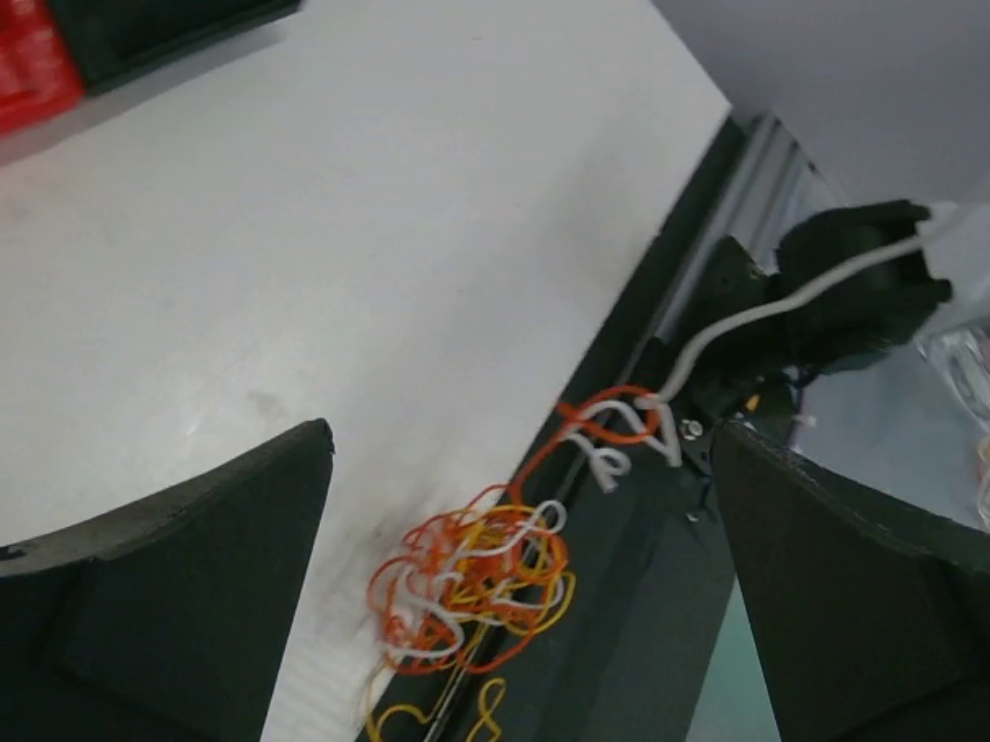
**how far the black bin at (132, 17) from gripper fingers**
I'd put it at 9.1 in.

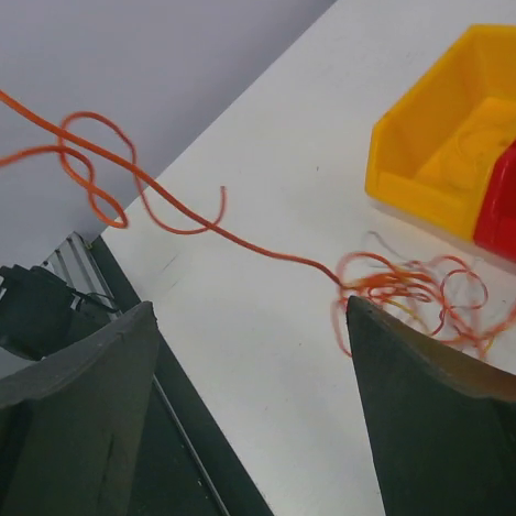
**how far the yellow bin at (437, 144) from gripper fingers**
I'd put it at 14.2 in.

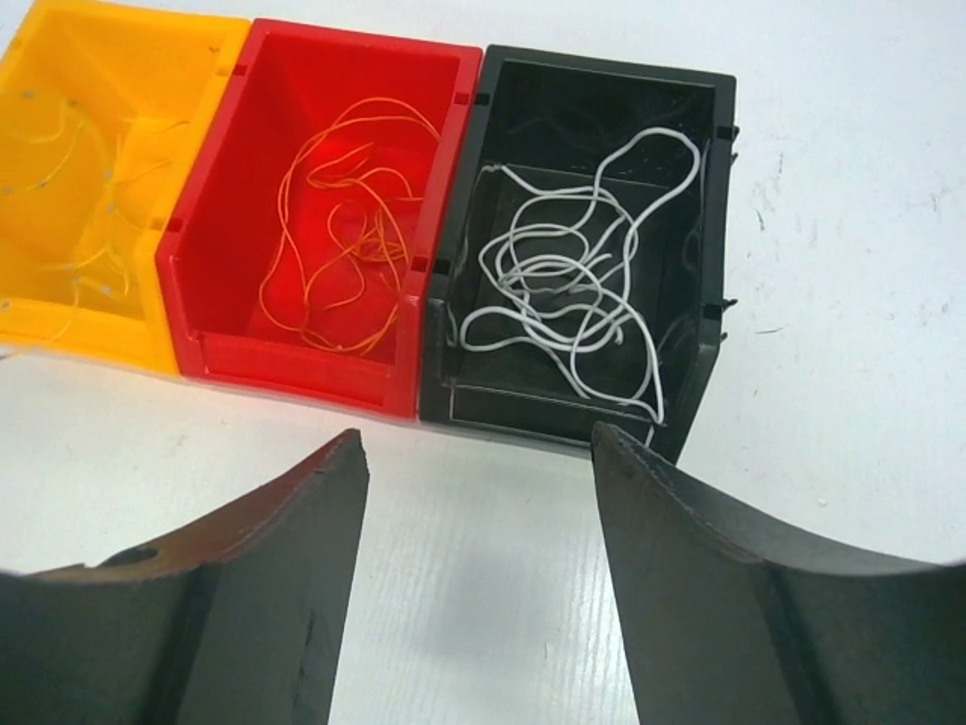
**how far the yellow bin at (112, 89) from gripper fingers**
I'd put it at 13.8 in.

